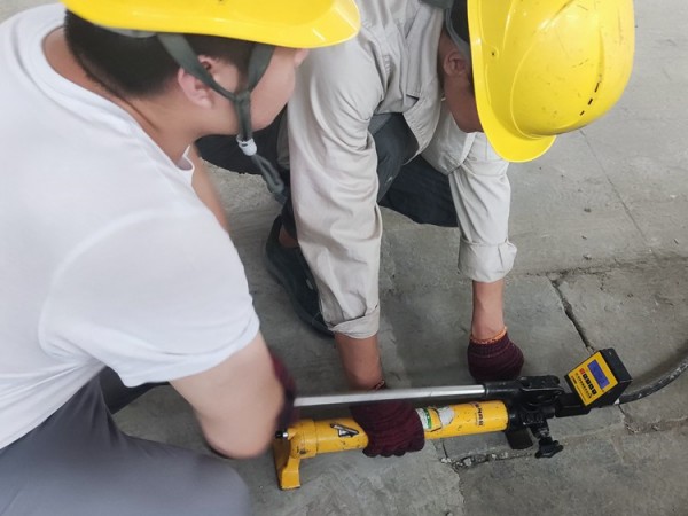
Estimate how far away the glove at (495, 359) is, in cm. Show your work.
Endpoints: (466, 357), (524, 358)
Actual size: about 12.1 cm
Size in pixels = sqrt((524 - 466)^2 + (358 - 357)^2) = 58 px
Focal length: about 500 px
Distance = focal length * actual size / size in pixels = 500 * 12.1 / 58 = 104.3 cm
